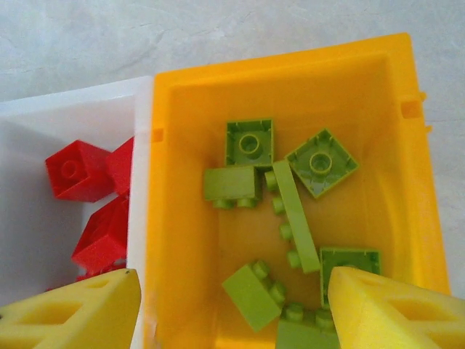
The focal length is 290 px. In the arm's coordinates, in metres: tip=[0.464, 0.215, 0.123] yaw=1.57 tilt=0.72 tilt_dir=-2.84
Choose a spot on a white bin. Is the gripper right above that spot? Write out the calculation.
White bin: pixel (29, 240)
Where the gripper would land: (271, 262)
Gap right in the image: about -0.158 m
Gap up in the image: about 0.015 m
Image right, in the arm's axes = (cos(yaw), sin(yaw)) = (cos(1.57), sin(1.57)) = (0.001, 1.000)
Image up, in the arm's axes = (-sin(yaw), cos(yaw)) = (-1.000, 0.001)
Move = gap right * image right + gap up * image up = -0.158 * (0.001, 1.000) + 0.015 * (-1.000, 0.001) = (-0.015, -0.158) m
Target = tip + move = (0.464, 0.215) + (-0.015, -0.158) = (0.449, 0.057) m
Length of the move = sqrt((-0.015)^2 + (-0.158)^2) = 0.159 m
Lined up (within 0.02 m)? 0.159 >= 0.02, so no
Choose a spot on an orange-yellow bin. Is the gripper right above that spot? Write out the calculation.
Orange-yellow bin: pixel (182, 218)
Where the gripper would land: (271, 262)
Gap right in the image: about -0.038 m
Gap up in the image: about 0.025 m
Image right, in the arm's axes = (cos(yaw), sin(yaw)) = (cos(1.57), sin(1.57)) = (0.001, 1.000)
Image up, in the arm's axes = (-sin(yaw), cos(yaw)) = (-1.000, 0.001)
Move = gap right * image right + gap up * image up = -0.038 * (0.001, 1.000) + 0.025 * (-1.000, 0.001) = (-0.025, -0.038) m
Target = tip + move = (0.464, 0.215) + (-0.025, -0.038) = (0.439, 0.177) m
Length of the move = sqrt((-0.025)^2 + (-0.038)^2) = 0.045 m
Lined up (within 0.02 m)? 0.045 >= 0.02, so no
